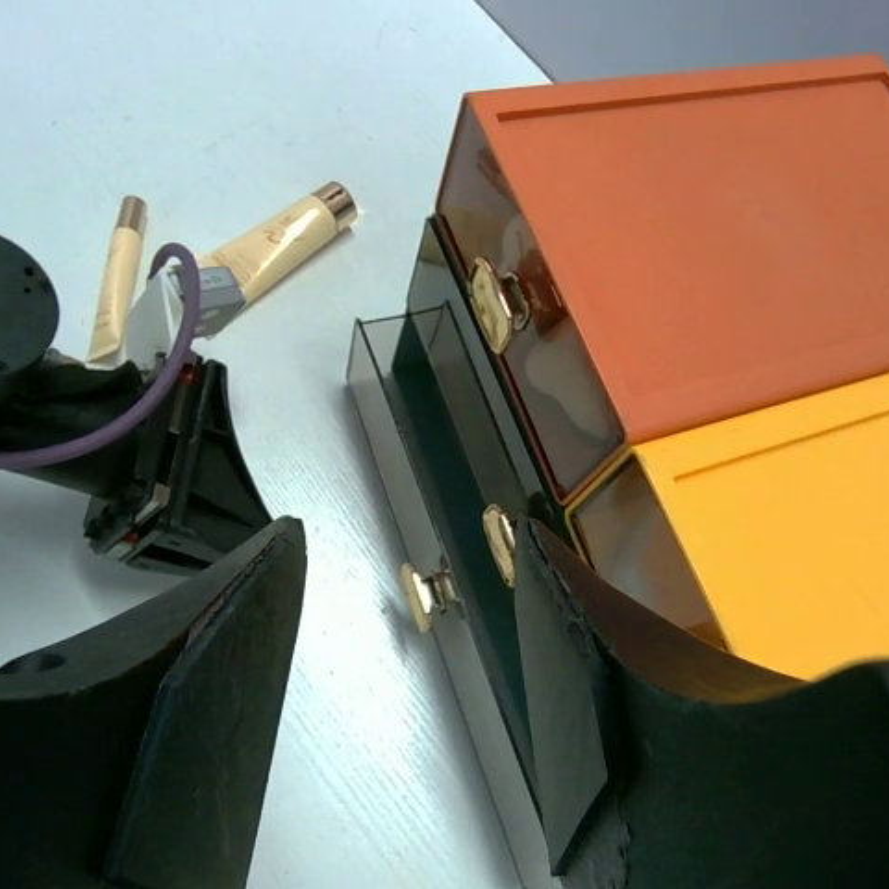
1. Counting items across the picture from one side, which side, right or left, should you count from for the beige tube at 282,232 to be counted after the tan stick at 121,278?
left
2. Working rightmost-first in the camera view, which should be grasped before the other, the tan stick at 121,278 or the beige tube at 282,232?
the beige tube
